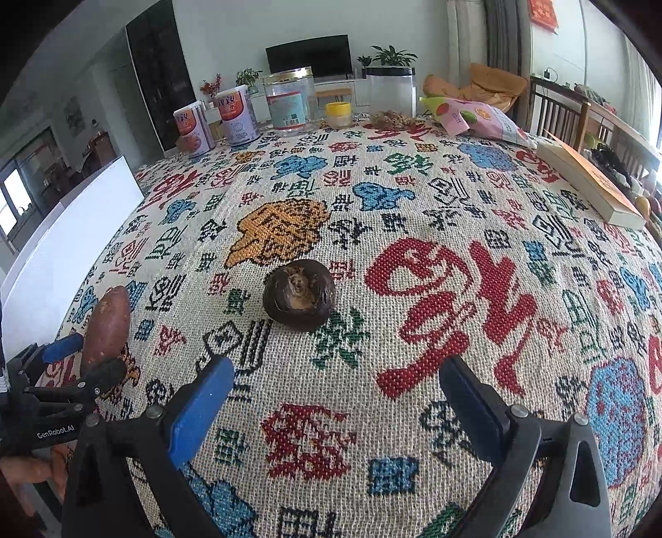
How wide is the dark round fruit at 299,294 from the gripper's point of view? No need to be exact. roughly 4 cm
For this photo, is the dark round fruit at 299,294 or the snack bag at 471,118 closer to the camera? the dark round fruit
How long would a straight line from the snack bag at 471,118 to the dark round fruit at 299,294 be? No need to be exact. roughly 40 cm
